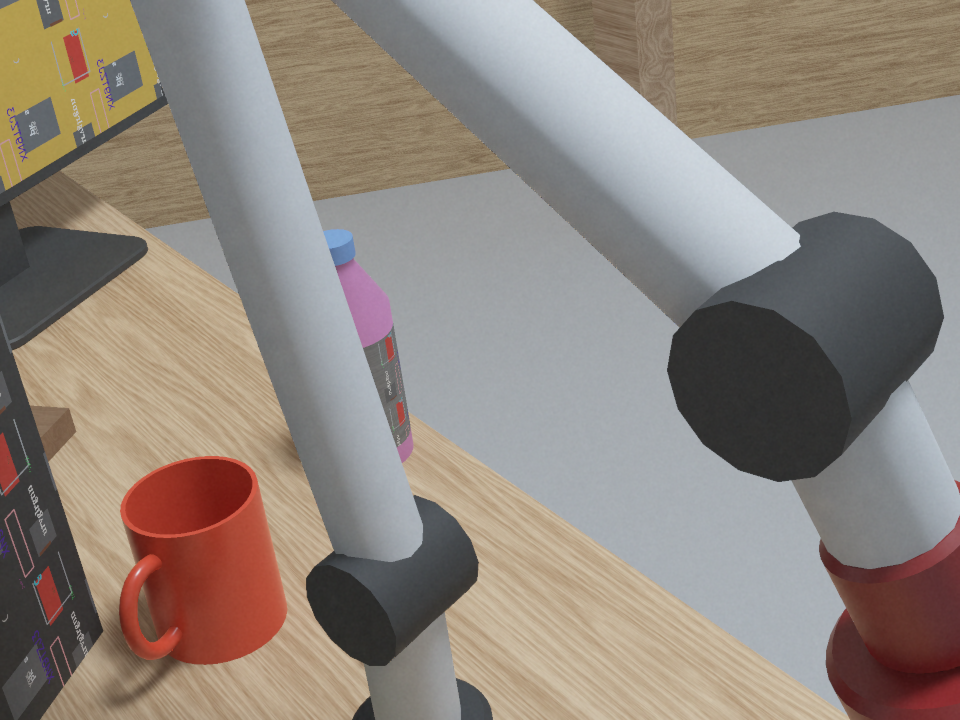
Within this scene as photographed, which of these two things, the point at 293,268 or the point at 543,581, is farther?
the point at 543,581

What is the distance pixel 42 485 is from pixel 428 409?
6.073 feet

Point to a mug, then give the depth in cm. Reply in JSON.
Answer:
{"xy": [202, 571], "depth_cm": 81.7}

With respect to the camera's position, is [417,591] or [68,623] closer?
[417,591]

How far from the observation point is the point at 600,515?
2.319 meters

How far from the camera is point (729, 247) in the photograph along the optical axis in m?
0.411

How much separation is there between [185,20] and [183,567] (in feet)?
1.174

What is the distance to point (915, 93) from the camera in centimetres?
367.6

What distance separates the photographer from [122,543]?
38.16 inches

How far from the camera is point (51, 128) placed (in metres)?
1.350

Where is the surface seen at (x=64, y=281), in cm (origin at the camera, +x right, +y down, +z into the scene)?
(-38.7, -7.3, 132.3)

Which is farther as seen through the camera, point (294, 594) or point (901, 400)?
point (294, 594)

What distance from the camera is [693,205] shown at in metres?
0.417

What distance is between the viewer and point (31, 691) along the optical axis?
0.817 m

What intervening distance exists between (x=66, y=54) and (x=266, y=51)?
208.1cm

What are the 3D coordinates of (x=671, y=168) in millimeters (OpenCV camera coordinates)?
(57, -57, 422)

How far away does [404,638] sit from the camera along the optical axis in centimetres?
66.6

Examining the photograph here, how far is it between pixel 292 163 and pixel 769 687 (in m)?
0.397
